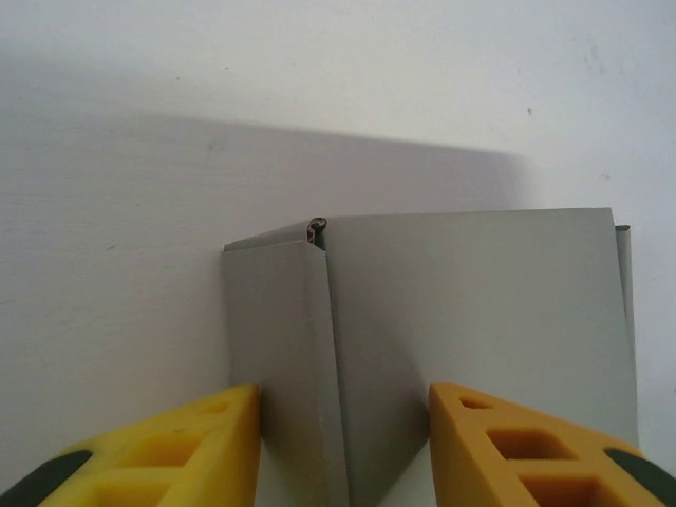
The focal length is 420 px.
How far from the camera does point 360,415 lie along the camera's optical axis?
0.248ft

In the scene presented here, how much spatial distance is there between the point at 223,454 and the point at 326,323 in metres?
0.026

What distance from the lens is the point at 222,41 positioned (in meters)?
0.107

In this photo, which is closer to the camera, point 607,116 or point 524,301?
point 524,301

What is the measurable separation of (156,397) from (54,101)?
0.068 meters

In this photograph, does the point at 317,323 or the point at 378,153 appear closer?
the point at 317,323

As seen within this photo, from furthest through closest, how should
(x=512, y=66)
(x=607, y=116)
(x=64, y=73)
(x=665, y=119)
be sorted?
(x=665, y=119)
(x=607, y=116)
(x=512, y=66)
(x=64, y=73)

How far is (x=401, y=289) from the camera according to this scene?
0.276 ft

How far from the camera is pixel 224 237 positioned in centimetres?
10.7

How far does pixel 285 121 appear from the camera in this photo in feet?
0.389

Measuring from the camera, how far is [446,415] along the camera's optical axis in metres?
0.071

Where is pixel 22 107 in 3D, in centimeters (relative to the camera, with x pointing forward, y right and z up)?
(8.1, -6.2, 2.9)

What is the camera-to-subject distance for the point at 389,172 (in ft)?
0.472

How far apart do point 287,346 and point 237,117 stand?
64 mm

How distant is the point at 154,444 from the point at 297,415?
0.081 feet

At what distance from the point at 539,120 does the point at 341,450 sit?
202 mm

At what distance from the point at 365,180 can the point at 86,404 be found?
9.8 centimetres

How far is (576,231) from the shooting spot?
0.406 ft

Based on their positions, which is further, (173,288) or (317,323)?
(173,288)

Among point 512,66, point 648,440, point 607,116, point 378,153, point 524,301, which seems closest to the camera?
point 524,301

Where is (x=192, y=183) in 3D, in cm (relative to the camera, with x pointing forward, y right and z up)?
(10.2, -3.5, 1.7)

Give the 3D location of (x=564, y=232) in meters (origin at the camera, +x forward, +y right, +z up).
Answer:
(0.121, 0.067, 0.006)

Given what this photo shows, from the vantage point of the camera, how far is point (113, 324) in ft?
0.296
